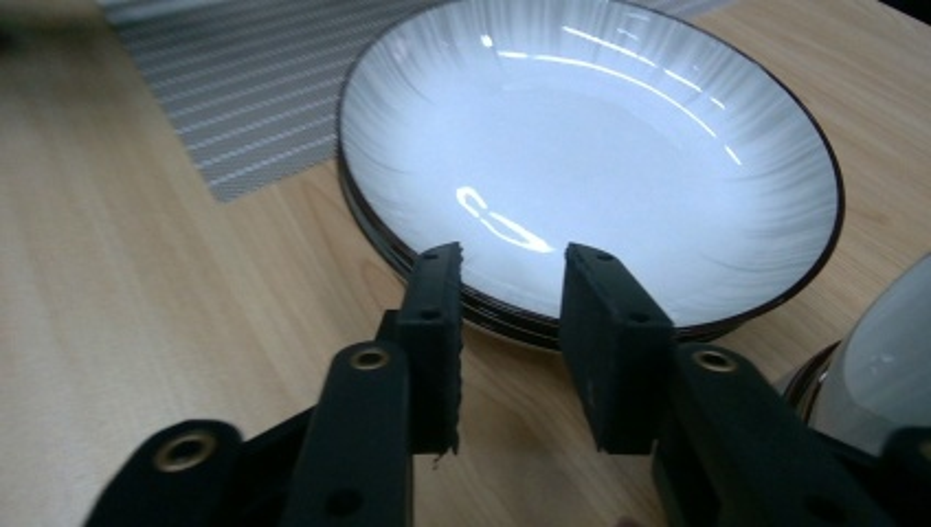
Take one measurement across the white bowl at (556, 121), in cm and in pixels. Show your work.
Real size ~ 17.4 cm
Edges: (345, 173), (837, 173)
Size in the image = 837 - 345 = 492 px
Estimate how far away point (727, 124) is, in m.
0.209
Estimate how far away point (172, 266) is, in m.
0.177
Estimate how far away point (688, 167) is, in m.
0.210
